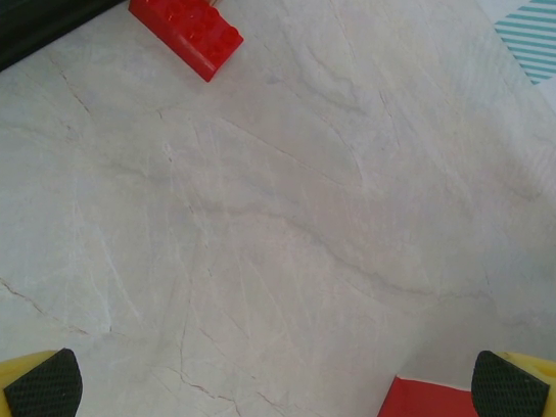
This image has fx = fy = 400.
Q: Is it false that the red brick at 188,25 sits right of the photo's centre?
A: Yes
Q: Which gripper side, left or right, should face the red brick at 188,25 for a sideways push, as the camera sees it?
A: Left
